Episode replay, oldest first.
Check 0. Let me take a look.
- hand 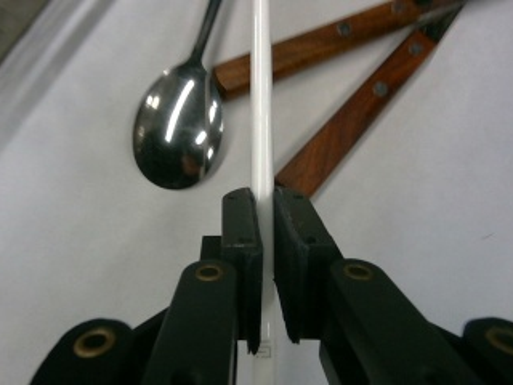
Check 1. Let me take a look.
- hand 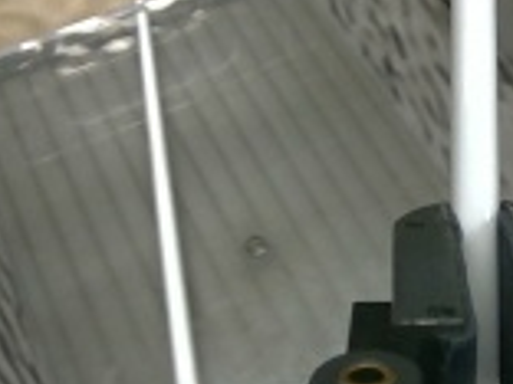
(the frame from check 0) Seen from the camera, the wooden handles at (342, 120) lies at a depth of 15 centimeters.
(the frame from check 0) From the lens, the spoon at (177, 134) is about 14 centimeters away.
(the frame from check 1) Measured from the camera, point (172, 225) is 26 centimeters away.
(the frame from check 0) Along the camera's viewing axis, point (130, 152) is 15 centimeters out.
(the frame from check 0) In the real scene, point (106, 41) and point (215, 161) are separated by 8 centimeters, point to point.
